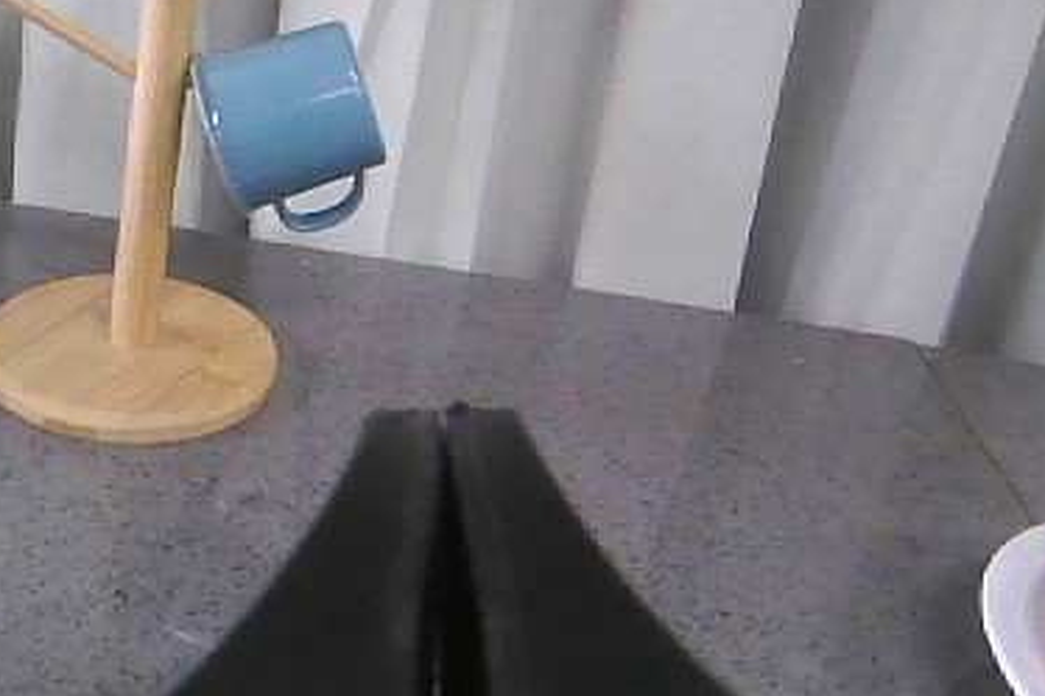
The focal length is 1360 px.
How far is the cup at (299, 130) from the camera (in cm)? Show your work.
Physical size ~ 6.7 cm
Endpoints: (214, 155), (373, 110)
Apparent size = sqrt((373 - 214)**2 + (155 - 110)**2) = 165 px
Distance = focal length * physical size / apparent size = 1360 * 6.7 / 165 = 55.2 cm
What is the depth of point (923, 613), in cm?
55.0
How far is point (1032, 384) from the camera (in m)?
0.757
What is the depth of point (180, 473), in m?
0.550
